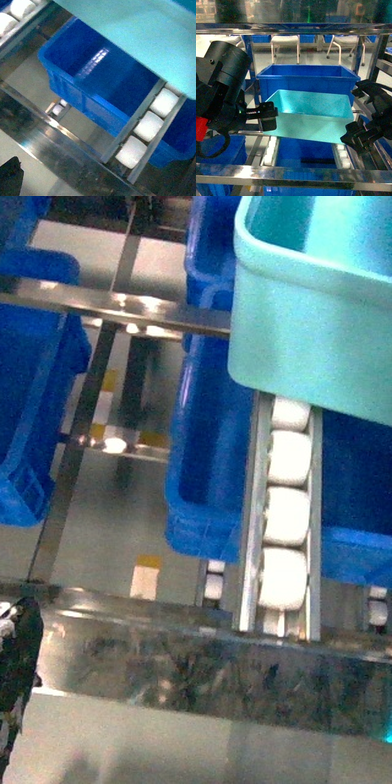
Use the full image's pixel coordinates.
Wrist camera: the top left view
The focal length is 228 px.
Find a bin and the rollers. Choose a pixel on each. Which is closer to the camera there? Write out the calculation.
Bin: pixel (153, 19), depth: about 20.5 cm
Rollers: pixel (150, 123), depth: about 25.5 cm
Compare the depths: 20.5 < 25.5
Closer: bin
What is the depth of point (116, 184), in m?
0.219
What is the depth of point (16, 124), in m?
0.231
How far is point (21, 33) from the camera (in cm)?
30.3
